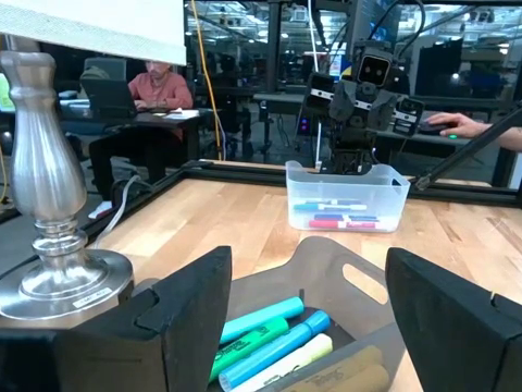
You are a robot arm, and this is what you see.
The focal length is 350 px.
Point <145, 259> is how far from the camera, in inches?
I'd say 18.0 inches.
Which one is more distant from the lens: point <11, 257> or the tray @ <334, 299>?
Farther: point <11, 257>
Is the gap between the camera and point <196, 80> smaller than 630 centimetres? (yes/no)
yes
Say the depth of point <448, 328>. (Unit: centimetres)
About 7.3 centimetres from the camera.
